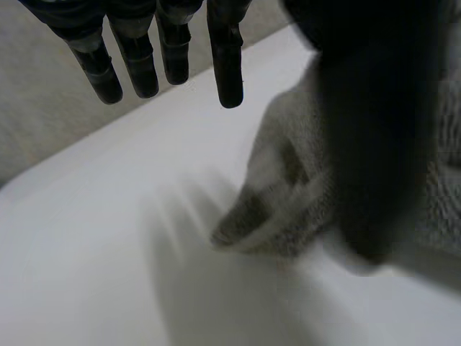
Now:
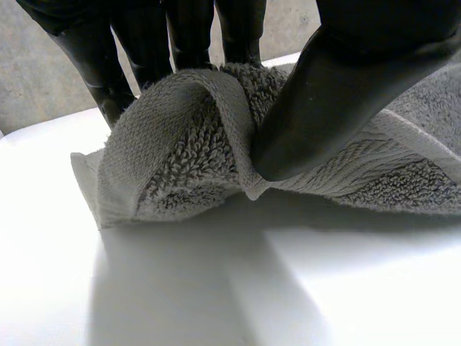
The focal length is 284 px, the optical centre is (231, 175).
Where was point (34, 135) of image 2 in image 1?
[30, 188]
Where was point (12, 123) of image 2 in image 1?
[2, 176]
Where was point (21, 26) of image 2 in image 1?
out of view
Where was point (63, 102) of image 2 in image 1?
[51, 140]
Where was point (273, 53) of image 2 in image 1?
[264, 33]
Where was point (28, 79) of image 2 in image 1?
[6, 125]
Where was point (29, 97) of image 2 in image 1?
[12, 143]
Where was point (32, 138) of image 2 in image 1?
[27, 191]
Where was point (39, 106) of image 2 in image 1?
[26, 150]
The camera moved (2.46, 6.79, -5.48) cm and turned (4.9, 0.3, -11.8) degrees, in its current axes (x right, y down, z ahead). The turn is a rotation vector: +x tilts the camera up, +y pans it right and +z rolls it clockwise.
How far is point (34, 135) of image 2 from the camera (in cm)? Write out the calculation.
Match in image 1: (30, 188)
Lens distortion: small
Corrected for the turn = (30, 188) rotated by (-4.9, -0.3, 11.8) degrees = (27, 170)
Parallax in y = 170 - 135 = 35 px
Pixels from centre = 170 - 175 = -5 px
Depth = (focal length * move down - pixels from centre * move ahead) / parallax = (284 * 6.79 - (-5) * (-5.48)) / 35 = (1928.36 - 27.4) / 35 = 1900.96 / 35 = 54.3 cm
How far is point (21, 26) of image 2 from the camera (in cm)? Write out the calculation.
Match in image 1: out of view, so can't triangulate
Depth by eye ≈ 55.8 cm
